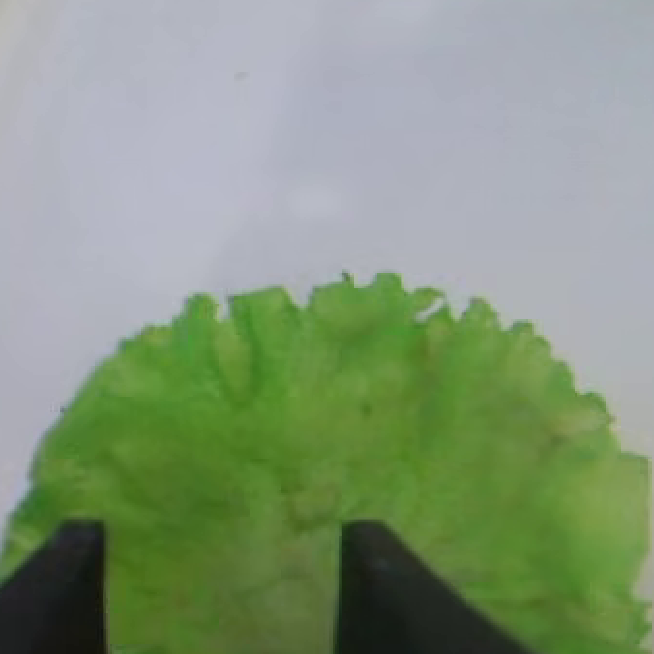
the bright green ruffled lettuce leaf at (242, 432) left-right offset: 0.5cm to the right
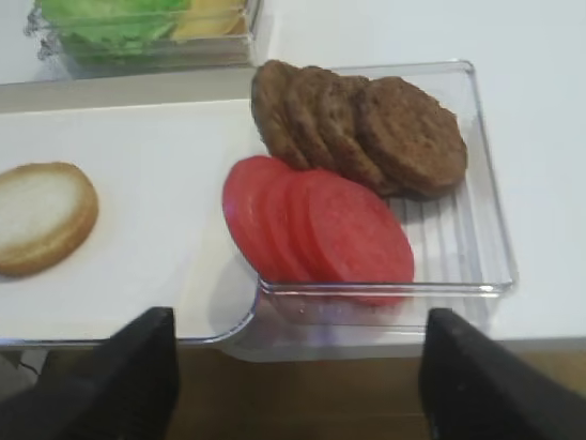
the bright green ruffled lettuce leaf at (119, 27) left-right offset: 15.8cm to the left
